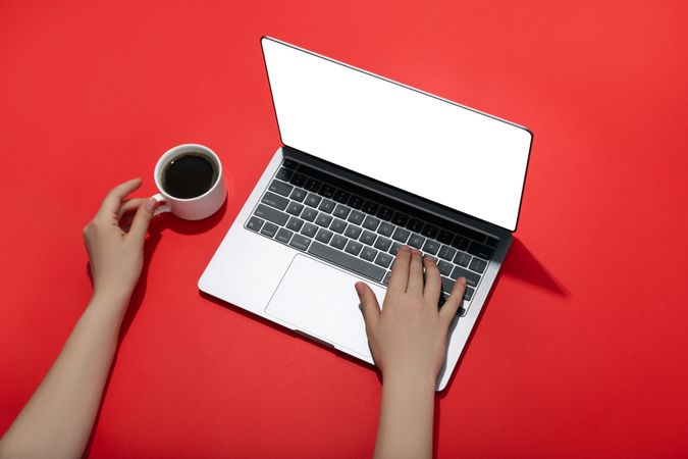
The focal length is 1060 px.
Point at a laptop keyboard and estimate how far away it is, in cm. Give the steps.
Position in the image: (363, 230)
Opposite edges: (261, 199), (485, 264)
Size in the image = sqrt((485 - 261)^2 + (264 - 199)^2) = 233 px
Physical size: about 27.5 cm
Depth = focal length * physical size / size in the image = 1060 * 27.5 / 233 = 125.1 cm
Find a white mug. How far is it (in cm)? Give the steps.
Position in the image: (192, 203)
Opposite edges: (175, 147), (202, 218)
Size in the image = sqrt((202 - 175)^2 + (218 - 147)^2) = 76 px
Physical size: about 9.0 cm
Depth = focal length * physical size / size in the image = 1060 * 9.0 / 76 = 125.5 cm
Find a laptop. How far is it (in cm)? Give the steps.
Position in the image: (367, 202)
Opposite edges: (199, 282), (523, 129)
Size in the image = sqrt((523 - 199)^2 + (282 - 129)^2) = 358 px
Physical size: about 41.5 cm
Depth = focal length * physical size / size in the image = 1060 * 41.5 / 358 = 122.9 cm
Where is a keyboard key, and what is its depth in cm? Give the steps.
Position in the image: (347, 261)
Opposite edges: (310, 246), (383, 275)
Size in the image = sqrt((383 - 310)^2 + (275 - 246)^2) = 79 px
Physical size: about 9.2 cm
Depth = focal length * physical size / size in the image = 1060 * 9.2 / 79 = 123.4 cm
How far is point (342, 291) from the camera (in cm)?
123.4
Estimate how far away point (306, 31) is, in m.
1.373
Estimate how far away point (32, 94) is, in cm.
137.5
